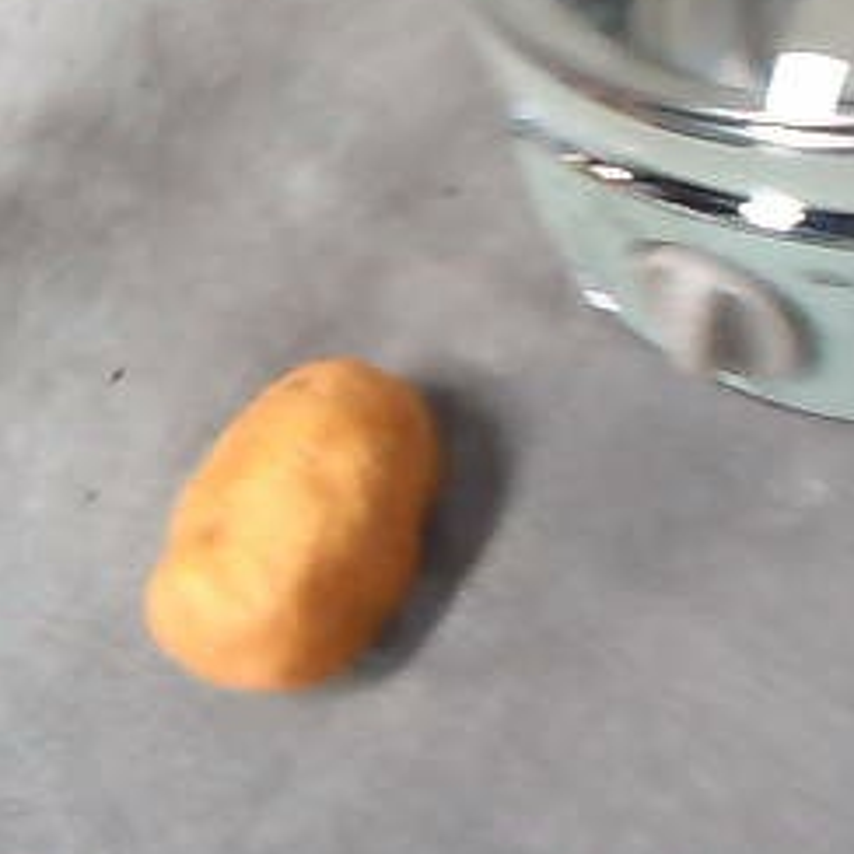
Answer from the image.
Question: Give me the signed offset of the orange-brown potato from the camera along each of the axes x right, y down, z forward, in centimetres.
Answer: (-4.2, 3.7, 38.3)

Question: What is the 3D position of the knob relative to the camera, given as x, y, z in centimetres with axes x right, y down, z forward?
Answer: (5.0, -1.5, 31.7)

